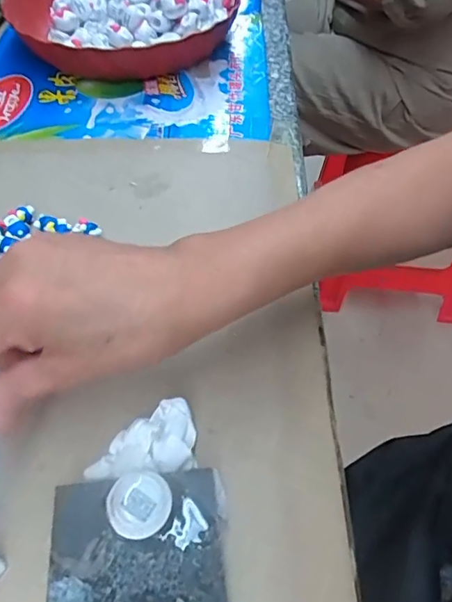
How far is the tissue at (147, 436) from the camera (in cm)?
25.3
